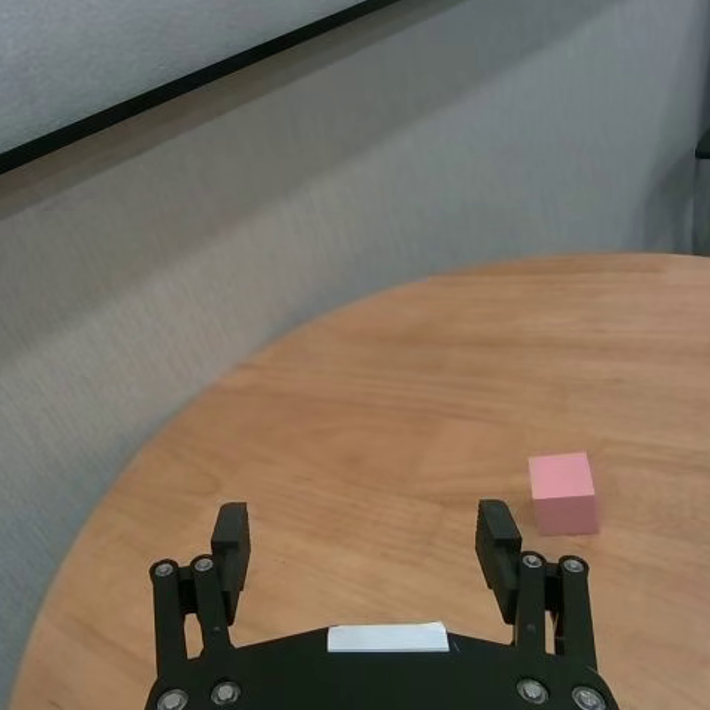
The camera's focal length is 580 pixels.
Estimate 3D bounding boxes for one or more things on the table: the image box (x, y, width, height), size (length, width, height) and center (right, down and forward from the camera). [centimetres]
pink cube: [529, 453, 70, 83], [3.0, 2.8, 3.1], [11.1, 7.7, 31.3] cm

